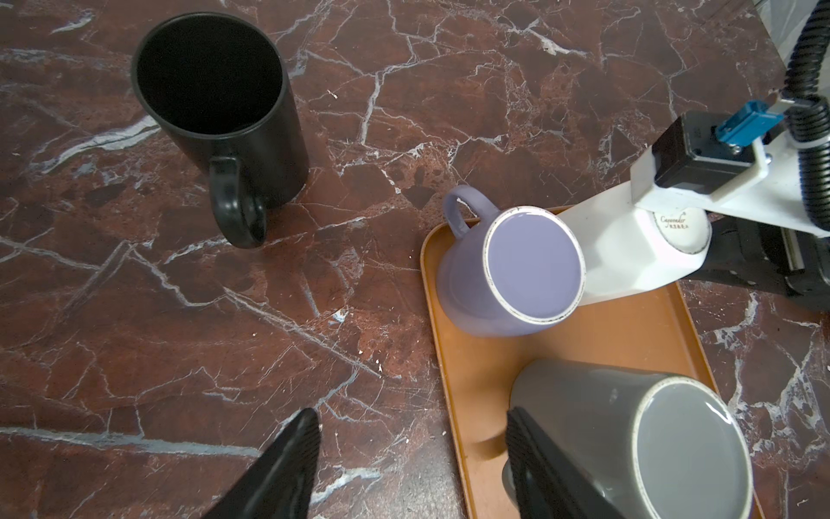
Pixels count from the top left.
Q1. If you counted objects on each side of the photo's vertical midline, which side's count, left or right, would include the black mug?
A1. left

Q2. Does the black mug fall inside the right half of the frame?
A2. no

